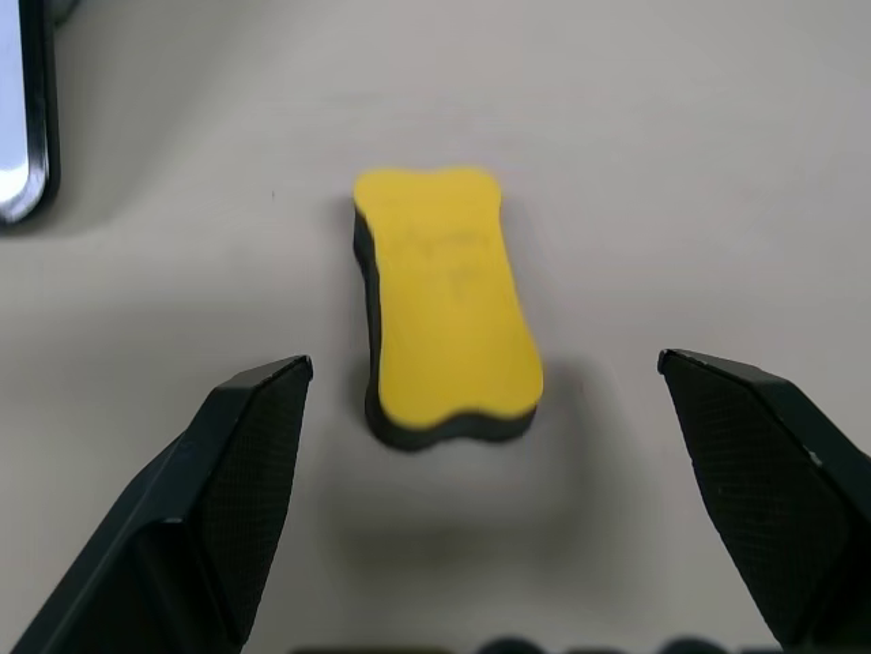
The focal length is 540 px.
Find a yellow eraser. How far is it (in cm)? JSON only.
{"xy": [447, 307], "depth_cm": 12.0}
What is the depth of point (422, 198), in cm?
13.5
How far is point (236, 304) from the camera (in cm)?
13.5
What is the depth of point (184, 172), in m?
0.148
